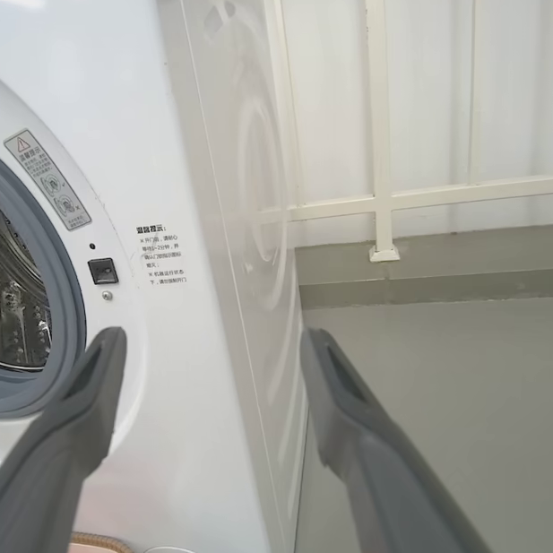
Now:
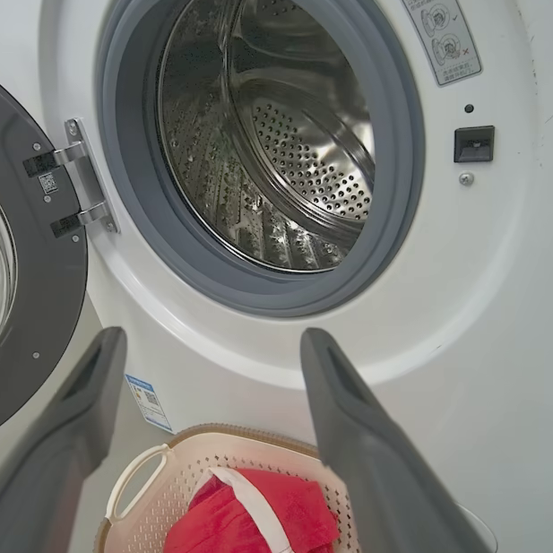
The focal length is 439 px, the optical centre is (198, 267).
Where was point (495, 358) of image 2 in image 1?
[161, 428]
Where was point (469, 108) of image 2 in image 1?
[92, 246]
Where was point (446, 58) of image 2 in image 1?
[67, 212]
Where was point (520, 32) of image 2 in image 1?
[100, 198]
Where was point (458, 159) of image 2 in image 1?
[97, 281]
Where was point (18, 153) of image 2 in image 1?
out of view
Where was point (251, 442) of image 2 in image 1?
hidden
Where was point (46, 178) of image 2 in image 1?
out of view
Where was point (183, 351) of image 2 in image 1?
out of view
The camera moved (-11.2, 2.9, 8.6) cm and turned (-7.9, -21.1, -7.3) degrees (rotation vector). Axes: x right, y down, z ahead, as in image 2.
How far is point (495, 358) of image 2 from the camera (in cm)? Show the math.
Match in image 1: (161, 428)
Lens distortion: small
Without the rotation = (161, 428) rotated by (7.9, 21.1, 7.3) degrees = (308, 370)
Disparity in x = 308 − 495 = -187 px
Pixels from centre = 308 − 198 = 110 px
Depth = (focal length × move right − pixels from centre × move ahead) / disparity = (439 × (-11.2) − 110 × 8.6) / (-187) = (-4916.8 − 946) / (-187) = -5862.8 / (-187) = 31.4 cm
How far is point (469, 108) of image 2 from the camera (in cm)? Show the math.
Match in image 1: (92, 246)
Lens distortion: small
Without the rotation = (92, 246) rotated by (7.9, 21.1, 7.3) degrees = (263, 182)
Disparity in x = 263 − 469 = -206 px
Pixels from centre = 263 − 198 = 65 px
Depth = (focal length × move right − pixels from centre × move ahead) / disparity = (439 × (-11.2) − 65 × 8.6) / (-206) = (-4916.8 − 559) / (-206) = -5475.8 / (-206) = 26.6 cm
